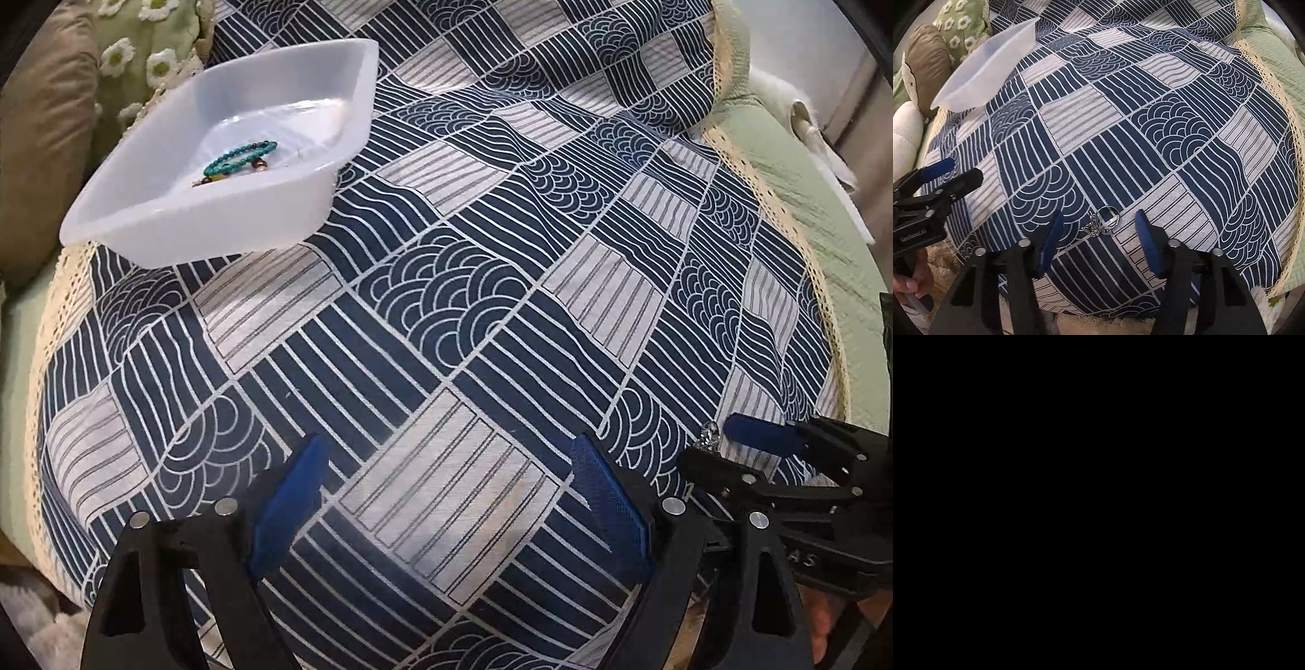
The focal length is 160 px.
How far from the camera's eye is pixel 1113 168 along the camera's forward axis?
140 mm

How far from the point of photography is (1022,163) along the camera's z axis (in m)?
0.157

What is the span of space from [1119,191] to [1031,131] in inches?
4.72

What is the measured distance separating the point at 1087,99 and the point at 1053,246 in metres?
0.155

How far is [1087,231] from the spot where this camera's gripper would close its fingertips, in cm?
1.7

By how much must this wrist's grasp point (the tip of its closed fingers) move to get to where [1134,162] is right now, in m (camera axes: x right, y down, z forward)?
(0.031, -0.045, 0.009)

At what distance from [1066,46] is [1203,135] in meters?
0.284

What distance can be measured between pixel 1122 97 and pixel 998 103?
0.193 m

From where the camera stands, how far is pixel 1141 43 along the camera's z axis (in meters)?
0.208

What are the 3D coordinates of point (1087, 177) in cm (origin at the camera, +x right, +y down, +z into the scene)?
(-1.0, 0.5, 14.2)

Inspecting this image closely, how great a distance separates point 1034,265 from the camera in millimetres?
64

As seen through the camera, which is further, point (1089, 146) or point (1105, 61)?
point (1105, 61)

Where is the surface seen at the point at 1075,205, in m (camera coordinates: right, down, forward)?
(-0.019, 0.029, 0.136)

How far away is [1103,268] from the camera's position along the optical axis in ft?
0.380

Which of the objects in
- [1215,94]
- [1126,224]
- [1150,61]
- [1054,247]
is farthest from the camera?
[1150,61]

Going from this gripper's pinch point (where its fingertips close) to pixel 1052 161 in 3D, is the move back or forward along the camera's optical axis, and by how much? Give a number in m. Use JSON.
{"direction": "forward", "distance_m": 0.022}

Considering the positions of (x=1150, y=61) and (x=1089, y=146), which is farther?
(x=1150, y=61)

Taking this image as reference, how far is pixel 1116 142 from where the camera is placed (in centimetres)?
14.7

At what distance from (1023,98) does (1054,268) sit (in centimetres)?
21.6

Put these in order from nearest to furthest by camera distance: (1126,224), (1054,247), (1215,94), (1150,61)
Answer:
(1054,247) < (1126,224) < (1215,94) < (1150,61)

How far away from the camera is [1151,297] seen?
0.327ft

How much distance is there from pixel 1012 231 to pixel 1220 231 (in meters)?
0.199

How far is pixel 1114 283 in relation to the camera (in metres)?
0.110

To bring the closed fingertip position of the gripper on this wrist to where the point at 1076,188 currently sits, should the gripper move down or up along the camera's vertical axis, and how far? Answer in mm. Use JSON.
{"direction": "up", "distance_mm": 22}

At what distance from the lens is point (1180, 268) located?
0.180 feet

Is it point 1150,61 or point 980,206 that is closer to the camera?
point 980,206

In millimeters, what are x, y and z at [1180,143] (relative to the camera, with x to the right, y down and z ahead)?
(79, -28, 137)
